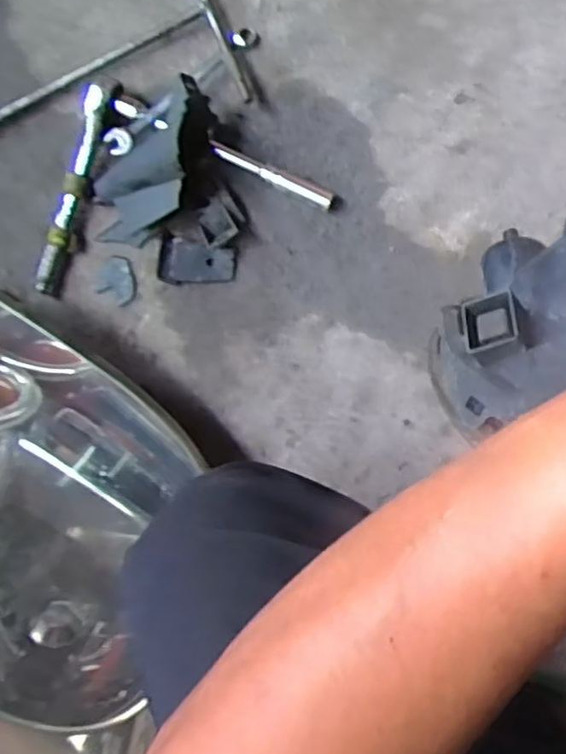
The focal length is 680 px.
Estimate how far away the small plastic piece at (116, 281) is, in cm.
60.1
